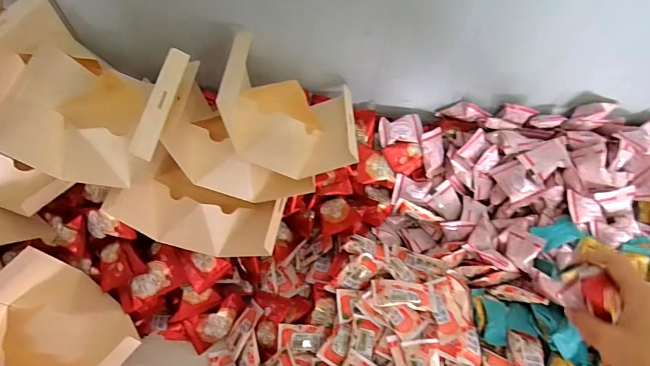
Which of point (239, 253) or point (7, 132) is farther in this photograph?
point (239, 253)

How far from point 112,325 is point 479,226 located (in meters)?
0.480

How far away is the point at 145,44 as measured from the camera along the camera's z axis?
0.492 m

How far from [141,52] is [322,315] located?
41.4cm

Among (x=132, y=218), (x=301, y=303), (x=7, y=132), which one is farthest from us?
(x=301, y=303)

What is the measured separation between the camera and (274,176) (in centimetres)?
45.1

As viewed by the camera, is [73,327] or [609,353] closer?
[609,353]

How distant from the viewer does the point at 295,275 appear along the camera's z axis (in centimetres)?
53.6

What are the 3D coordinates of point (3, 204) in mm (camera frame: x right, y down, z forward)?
(-396, 26, 469)

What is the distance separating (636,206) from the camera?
1.653ft

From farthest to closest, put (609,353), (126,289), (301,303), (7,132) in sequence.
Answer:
(301,303) > (126,289) > (7,132) > (609,353)

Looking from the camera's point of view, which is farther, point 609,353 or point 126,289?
point 126,289

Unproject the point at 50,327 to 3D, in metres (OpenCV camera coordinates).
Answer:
(-0.311, 0.164, 0.432)

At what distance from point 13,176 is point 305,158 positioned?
1.157ft

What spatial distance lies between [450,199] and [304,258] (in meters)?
0.216

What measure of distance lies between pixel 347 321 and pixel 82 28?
1.572 feet

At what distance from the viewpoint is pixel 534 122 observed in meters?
0.518

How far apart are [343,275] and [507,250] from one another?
0.687 ft

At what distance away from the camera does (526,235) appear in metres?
0.471

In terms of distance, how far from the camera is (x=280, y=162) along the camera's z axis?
1.399 ft

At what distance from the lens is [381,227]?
20.33 inches

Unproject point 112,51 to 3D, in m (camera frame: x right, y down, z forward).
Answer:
(-0.273, -0.169, 0.490)

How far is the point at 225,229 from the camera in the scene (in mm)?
453
